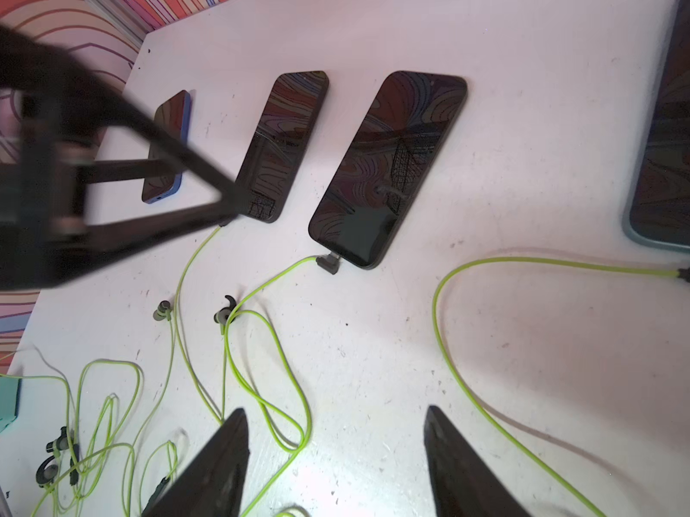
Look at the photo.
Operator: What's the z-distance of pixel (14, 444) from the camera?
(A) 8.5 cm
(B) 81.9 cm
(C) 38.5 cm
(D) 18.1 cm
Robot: (C)
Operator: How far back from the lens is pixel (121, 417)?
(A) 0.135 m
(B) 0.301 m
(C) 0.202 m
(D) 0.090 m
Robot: (B)
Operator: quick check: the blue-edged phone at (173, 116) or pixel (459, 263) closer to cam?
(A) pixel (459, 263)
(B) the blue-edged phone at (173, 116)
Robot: (A)
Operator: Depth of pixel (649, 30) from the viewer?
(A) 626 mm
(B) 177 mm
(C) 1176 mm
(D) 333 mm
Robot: (B)
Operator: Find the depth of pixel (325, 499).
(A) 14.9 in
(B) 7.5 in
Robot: (B)
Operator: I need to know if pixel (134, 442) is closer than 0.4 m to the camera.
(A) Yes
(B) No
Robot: (A)
